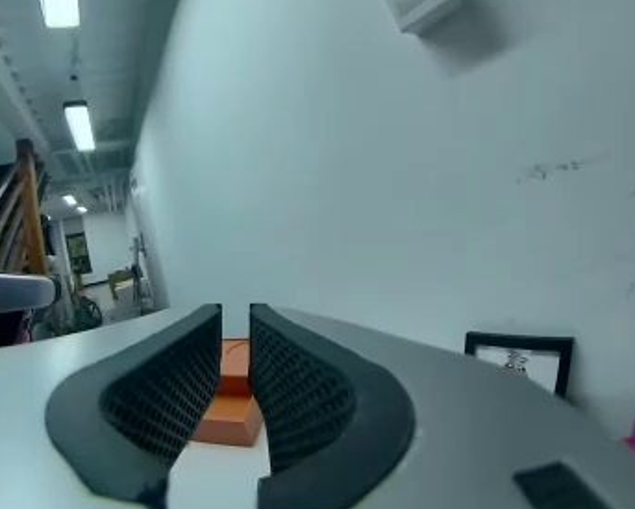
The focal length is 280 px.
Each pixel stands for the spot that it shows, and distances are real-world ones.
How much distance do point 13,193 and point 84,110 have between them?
99.9 cm

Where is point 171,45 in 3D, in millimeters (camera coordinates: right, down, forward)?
(-718, -1074, 1036)

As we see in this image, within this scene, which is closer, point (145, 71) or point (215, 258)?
point (215, 258)

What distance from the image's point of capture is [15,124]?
1.414 metres

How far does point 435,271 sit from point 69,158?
14.301 ft

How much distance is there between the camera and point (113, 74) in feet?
5.363

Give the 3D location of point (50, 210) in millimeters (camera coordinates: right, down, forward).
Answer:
(-3928, -411, 2961)

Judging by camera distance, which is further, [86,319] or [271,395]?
[86,319]

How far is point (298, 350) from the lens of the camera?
90mm

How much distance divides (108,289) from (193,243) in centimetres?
335.3

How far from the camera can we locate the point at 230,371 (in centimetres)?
54.3

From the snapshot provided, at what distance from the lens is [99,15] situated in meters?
0.961

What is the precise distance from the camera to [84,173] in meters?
3.137

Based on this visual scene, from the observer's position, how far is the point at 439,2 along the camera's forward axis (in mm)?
261

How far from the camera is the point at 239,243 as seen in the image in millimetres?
1003

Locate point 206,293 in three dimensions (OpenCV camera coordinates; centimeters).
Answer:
(-61.4, 24.4, 154.9)

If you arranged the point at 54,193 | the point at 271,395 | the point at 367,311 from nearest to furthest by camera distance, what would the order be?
the point at 271,395, the point at 367,311, the point at 54,193

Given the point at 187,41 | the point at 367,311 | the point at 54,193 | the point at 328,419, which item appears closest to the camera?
the point at 328,419

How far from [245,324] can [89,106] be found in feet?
9.089

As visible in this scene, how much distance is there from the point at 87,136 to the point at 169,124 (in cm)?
158.0

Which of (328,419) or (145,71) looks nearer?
(328,419)

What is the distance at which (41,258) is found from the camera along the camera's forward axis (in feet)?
6.387

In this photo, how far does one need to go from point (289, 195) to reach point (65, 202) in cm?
442.0
